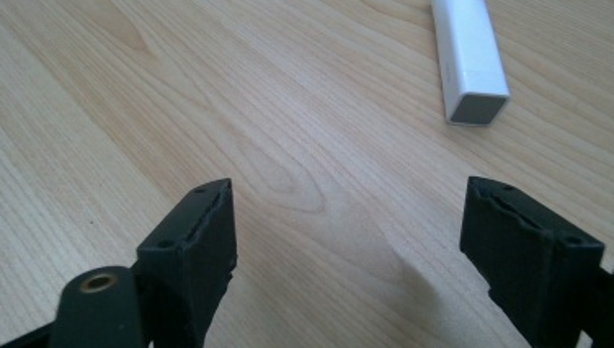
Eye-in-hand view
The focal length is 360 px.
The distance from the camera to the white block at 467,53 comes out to 144 millimeters.
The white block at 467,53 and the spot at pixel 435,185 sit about 58 millimeters from each other.
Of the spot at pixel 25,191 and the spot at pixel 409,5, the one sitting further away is the spot at pixel 409,5.
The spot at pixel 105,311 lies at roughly 56 millimeters from the camera.
